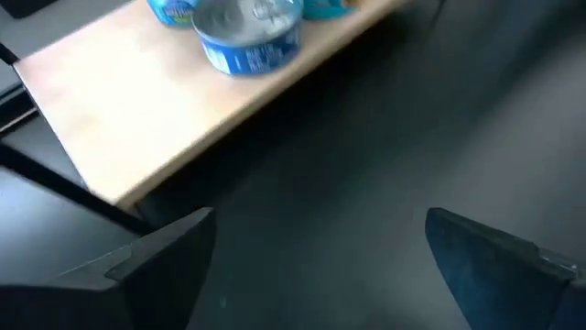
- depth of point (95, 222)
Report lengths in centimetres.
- Around 23.5 cm
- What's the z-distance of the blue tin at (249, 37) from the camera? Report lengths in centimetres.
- Around 21.4 cm
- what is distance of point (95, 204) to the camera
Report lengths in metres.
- Around 0.189 m
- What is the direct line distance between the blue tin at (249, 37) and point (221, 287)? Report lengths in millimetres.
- Around 178 mm
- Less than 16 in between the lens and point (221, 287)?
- Yes
